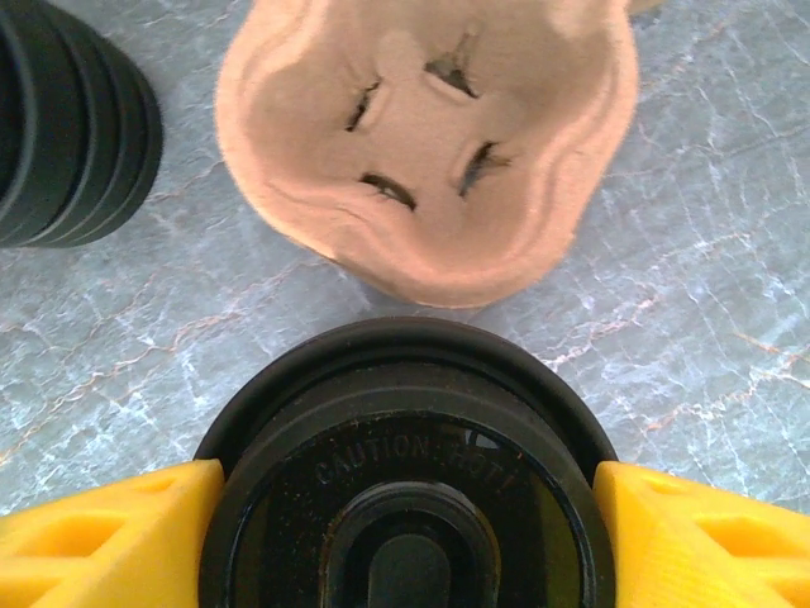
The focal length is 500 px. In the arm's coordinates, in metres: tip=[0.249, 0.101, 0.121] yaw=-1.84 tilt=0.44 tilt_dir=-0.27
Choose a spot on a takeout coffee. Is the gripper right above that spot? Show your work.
Takeout coffee: at (405, 483)
Going straight down, the gripper lands at: (412, 486)
Gap right in the image ~ -0.002 m
Gap up in the image ~ 0.006 m
Image right, in the arm's axes = (cos(yaw), sin(yaw)) = (cos(-1.84), sin(-1.84)) = (-0.266, -0.964)
Image up, in the arm's axes = (-sin(yaw), cos(yaw)) = (0.964, -0.266)
Move = gap right * image right + gap up * image up = -0.002 * (-0.266, -0.964) + 0.006 * (0.964, -0.266) = (0.006, 0.000) m
Target = tip + move = (0.249, 0.101) + (0.006, 0.000) = (0.255, 0.101) m
Length of the move = sqrt(0.006**2 + 0.000**2) = 0.006 m
Lined up (within 0.02 m)? 0.006 < 0.02, so yes
